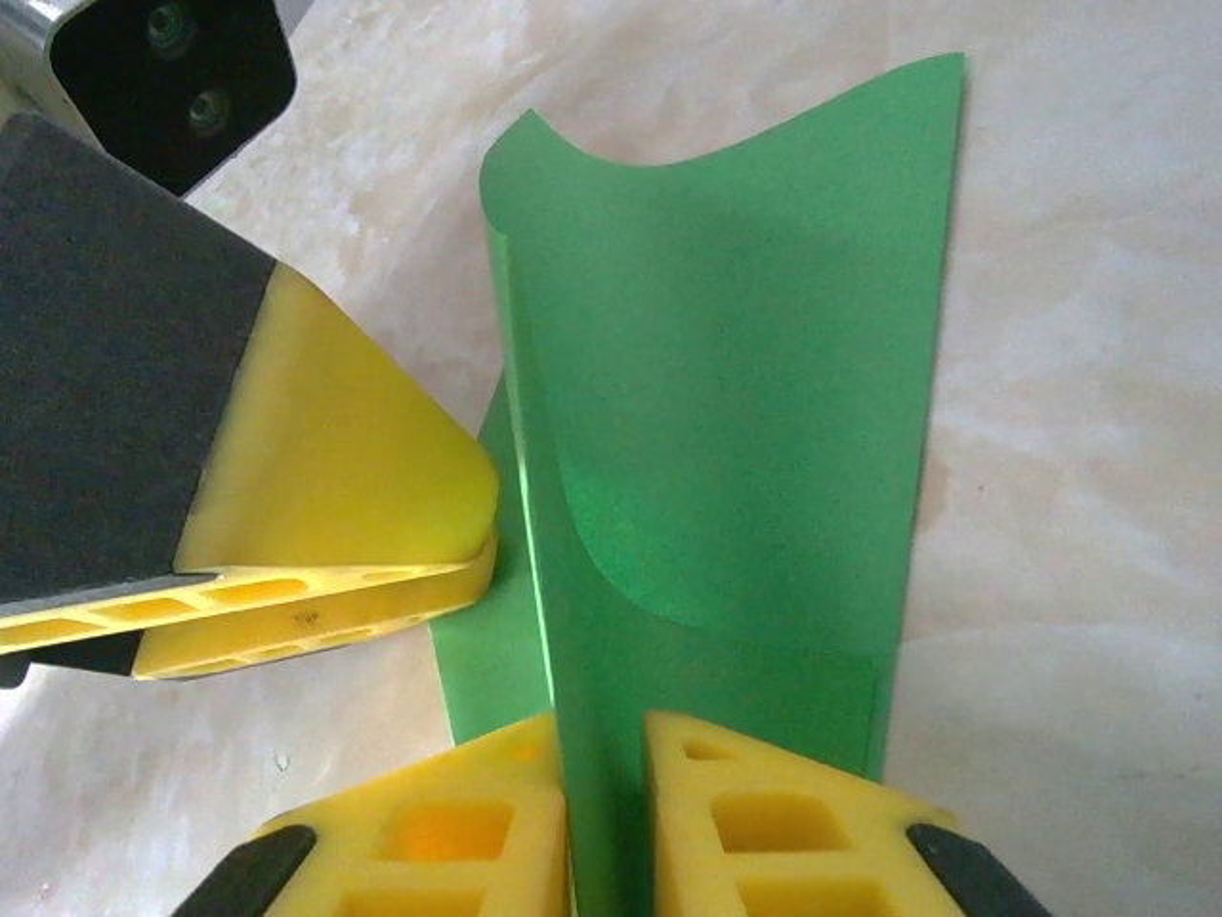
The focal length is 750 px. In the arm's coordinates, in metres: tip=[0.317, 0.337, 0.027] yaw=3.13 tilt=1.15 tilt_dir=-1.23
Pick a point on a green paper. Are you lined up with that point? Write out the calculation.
Green paper: pixel (718, 319)
Where the gripper would land, going straight down: (616, 750)
Offset right in the picture ≈ 0.015 m
Offset up in the picture ≈ 0.074 m
Picture right, in the arm's axes = (cos(yaw), sin(yaw)) = (cos(3.13), sin(3.13)) = (-1.000, 0.012)
Picture up, in the arm's axes = (-sin(yaw), cos(yaw)) = (-0.012, -1.000)
Move = offset right · picture right + offset up · picture up = 0.015 · (-1.000, 0.012) + 0.074 · (-0.012, -1.000) = (-0.016, -0.074) m
Goal = tip + move = (0.317, 0.337) + (-0.016, -0.074) = (0.301, 0.263) m
Distance to move = √((-0.016)² + (-0.074)²) = 0.076 m
Lined up (within 0.02 m)? 0.076 ≥ 0.02, so no
